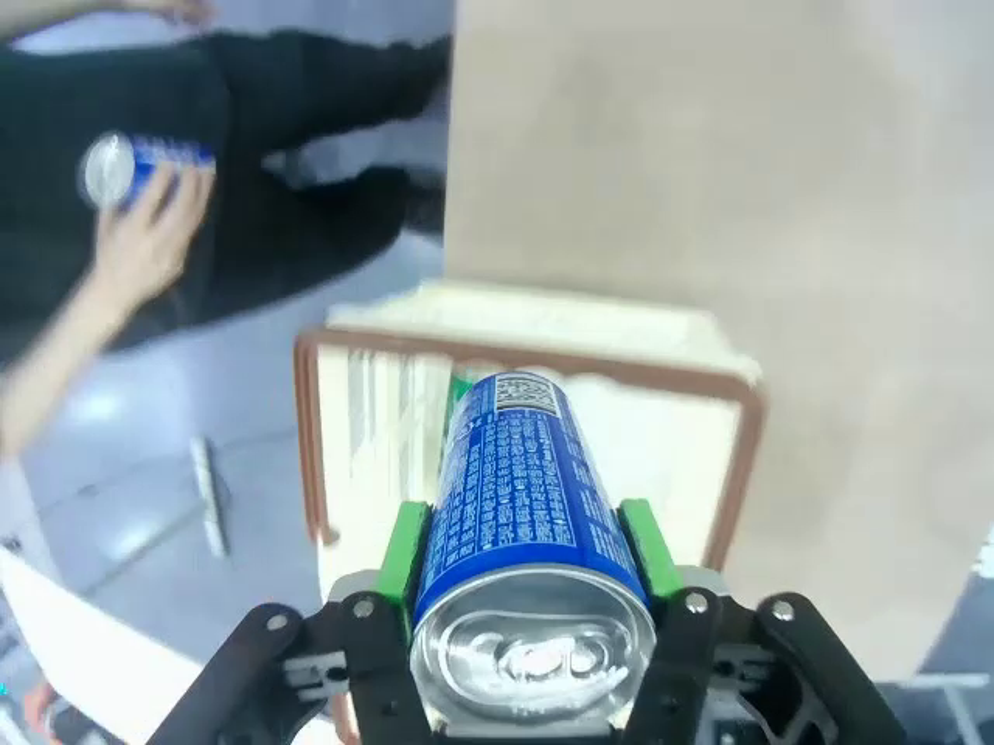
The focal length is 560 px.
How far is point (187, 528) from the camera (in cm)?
188.8
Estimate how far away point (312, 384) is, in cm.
31.0
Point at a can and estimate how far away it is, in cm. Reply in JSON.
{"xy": [536, 635], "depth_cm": 9.9}
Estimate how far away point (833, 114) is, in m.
0.360
